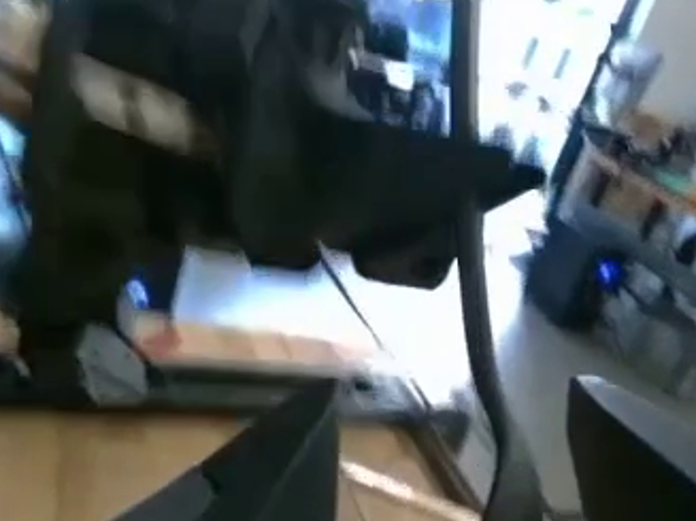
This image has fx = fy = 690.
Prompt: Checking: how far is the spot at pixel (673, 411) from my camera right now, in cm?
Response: The spot at pixel (673, 411) sits about 300.0 centimetres away.

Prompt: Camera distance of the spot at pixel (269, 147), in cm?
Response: Maybe 20.5 centimetres.

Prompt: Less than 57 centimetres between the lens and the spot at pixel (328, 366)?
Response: No.

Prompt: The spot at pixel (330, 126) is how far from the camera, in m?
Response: About 0.203 metres.

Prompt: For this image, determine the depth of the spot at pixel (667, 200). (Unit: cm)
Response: The camera is 335.8 centimetres from the spot at pixel (667, 200).

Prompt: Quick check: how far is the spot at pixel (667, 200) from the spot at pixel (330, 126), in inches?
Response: I get 139.6 inches.

